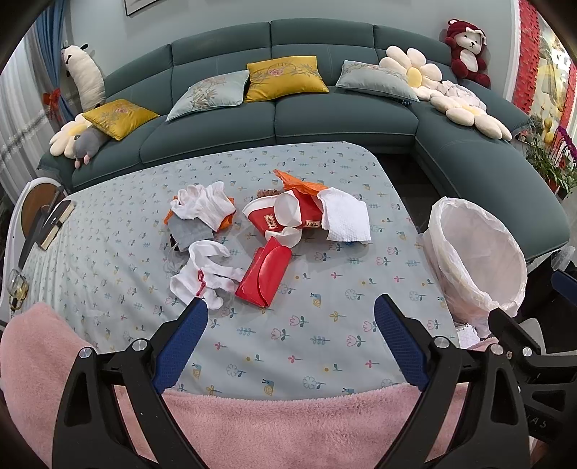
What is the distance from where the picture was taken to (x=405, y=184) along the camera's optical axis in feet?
3.62

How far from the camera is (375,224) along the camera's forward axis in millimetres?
372

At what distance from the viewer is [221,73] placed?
110.2 centimetres

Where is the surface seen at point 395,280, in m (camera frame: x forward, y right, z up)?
(0.300, 0.158, -0.068)

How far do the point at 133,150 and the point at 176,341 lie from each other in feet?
3.99

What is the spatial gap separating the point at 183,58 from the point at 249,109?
2.791ft

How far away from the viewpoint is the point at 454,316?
28.3 cm

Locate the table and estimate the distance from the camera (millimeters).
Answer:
[325, 325], 270 millimeters

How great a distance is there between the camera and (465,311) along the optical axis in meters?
0.25

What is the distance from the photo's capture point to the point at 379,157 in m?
1.24

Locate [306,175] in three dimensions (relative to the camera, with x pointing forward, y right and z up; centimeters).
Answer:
(47.5, 3.8, 13.1)

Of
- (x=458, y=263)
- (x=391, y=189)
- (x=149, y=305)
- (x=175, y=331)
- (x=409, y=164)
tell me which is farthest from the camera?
(x=409, y=164)

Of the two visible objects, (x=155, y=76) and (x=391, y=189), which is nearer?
(x=391, y=189)

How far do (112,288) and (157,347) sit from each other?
0.38 metres

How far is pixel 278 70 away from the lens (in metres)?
0.95

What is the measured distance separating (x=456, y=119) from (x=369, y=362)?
1.09 m

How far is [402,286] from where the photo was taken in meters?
0.29

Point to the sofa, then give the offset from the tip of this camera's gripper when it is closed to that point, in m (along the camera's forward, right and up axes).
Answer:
[325, 118], offset (0.733, 0.156, 0.537)

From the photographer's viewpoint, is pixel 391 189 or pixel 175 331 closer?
pixel 175 331
